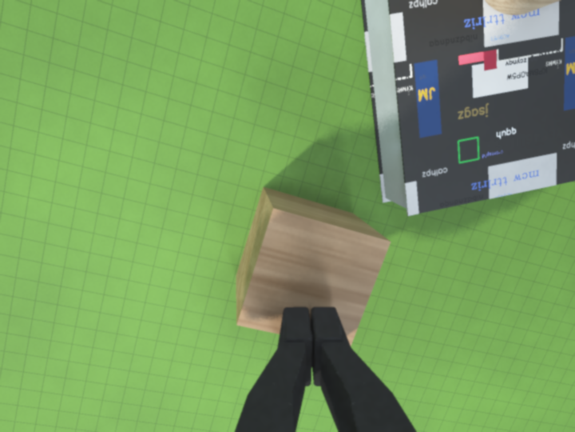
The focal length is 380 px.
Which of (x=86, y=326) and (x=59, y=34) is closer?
(x=59, y=34)

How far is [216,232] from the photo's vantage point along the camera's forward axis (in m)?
0.181

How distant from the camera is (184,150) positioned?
0.559ft

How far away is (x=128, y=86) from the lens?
0.161 metres

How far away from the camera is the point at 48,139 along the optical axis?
162mm

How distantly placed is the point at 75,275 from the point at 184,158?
76mm

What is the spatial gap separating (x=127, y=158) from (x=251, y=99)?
62 mm

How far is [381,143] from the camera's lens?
17.9 cm

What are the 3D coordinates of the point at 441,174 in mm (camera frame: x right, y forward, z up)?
(65, 159, 18)

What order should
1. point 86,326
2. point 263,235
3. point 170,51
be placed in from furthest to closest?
1. point 86,326
2. point 170,51
3. point 263,235

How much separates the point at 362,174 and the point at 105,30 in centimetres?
12.9

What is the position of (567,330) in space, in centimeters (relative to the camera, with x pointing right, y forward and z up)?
(16.8, 22.5, -6.9)

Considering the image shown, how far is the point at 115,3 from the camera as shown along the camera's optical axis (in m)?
0.153

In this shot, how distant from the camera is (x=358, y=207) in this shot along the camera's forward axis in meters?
0.188

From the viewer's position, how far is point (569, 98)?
0.159 meters

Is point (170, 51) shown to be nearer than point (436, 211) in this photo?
Yes

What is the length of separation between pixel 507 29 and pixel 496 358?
17.8 centimetres
